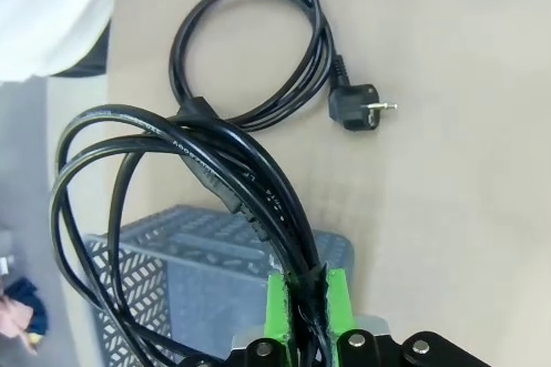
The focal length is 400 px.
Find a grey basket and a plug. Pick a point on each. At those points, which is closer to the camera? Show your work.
Grey basket: at (195, 265), depth ≈ 26.6 cm
Plug: at (357, 105), depth ≈ 30.6 cm
Compare the depths: 26.6 < 30.6
Answer: grey basket
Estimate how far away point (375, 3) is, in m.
0.307
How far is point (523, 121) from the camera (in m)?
0.304
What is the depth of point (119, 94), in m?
0.387
